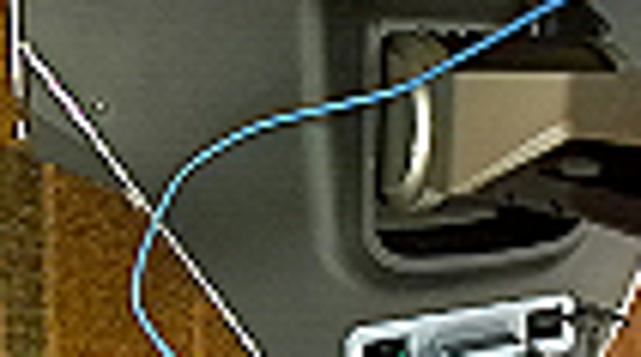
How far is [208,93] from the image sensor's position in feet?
1.235

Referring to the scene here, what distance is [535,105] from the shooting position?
10.51 inches

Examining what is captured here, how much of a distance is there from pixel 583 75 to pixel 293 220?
21.9 cm

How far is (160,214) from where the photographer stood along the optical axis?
1.204 feet

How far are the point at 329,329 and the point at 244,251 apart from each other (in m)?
0.092

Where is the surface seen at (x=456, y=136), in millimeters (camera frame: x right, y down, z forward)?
(78, -24, 311)

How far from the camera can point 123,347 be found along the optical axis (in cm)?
70.5

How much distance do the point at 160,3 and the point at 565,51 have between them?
278mm

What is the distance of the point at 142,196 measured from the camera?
369 mm

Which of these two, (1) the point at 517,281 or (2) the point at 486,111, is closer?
(2) the point at 486,111

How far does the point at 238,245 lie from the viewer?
1.272ft

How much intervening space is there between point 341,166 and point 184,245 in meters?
0.121

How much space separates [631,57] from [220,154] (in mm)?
391

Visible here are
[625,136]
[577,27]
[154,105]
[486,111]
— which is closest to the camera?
[625,136]

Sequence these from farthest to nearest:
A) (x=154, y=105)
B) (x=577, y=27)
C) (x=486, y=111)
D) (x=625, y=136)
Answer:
(x=577, y=27) > (x=154, y=105) > (x=486, y=111) > (x=625, y=136)

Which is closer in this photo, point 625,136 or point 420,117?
point 625,136

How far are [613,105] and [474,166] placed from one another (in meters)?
0.086

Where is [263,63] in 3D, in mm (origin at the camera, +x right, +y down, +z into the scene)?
(-40, -80, 383)

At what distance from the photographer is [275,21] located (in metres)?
0.384

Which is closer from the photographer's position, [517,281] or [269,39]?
[269,39]

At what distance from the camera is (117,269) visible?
0.687 m

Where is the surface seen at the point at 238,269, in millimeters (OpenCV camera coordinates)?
(-58, 64, 391)

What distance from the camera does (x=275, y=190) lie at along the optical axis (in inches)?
15.29
